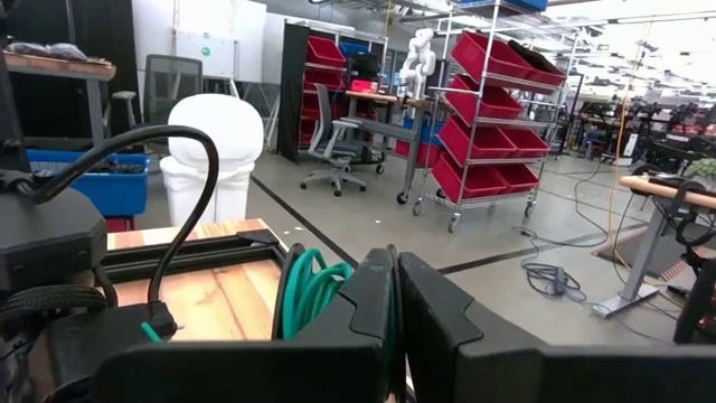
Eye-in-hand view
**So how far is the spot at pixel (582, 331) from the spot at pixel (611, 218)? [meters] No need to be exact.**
2.4 m

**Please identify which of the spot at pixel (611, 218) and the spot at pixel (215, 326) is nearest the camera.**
the spot at pixel (215, 326)

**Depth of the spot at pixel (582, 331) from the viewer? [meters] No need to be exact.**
1.8 m

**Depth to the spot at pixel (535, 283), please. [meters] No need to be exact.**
2.3 m

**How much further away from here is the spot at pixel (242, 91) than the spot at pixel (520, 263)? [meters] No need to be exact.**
2.1 m

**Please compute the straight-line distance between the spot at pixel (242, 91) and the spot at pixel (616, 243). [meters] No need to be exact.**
4.4 m

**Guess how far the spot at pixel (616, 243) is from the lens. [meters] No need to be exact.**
3.0 m

